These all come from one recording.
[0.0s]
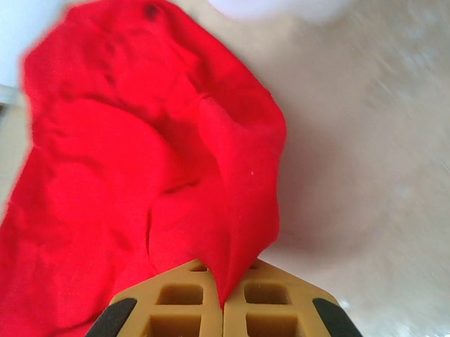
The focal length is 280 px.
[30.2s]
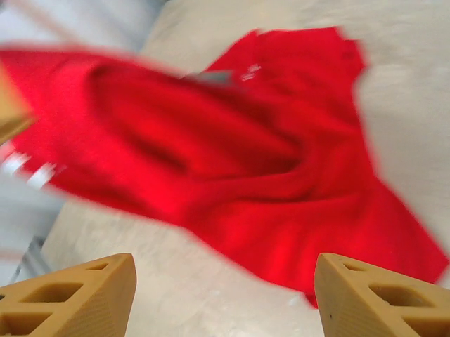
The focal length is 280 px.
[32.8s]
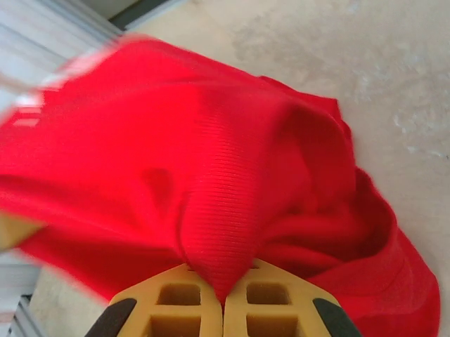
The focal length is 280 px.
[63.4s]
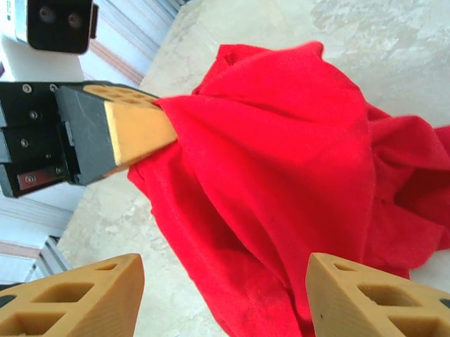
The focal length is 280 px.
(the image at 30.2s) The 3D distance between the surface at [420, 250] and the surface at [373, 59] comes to 22.5 cm.
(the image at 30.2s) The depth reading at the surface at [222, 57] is 46.8 cm.
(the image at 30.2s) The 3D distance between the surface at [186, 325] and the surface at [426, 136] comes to 34.1 cm.
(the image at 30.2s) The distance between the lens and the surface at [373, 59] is 32.9 cm.
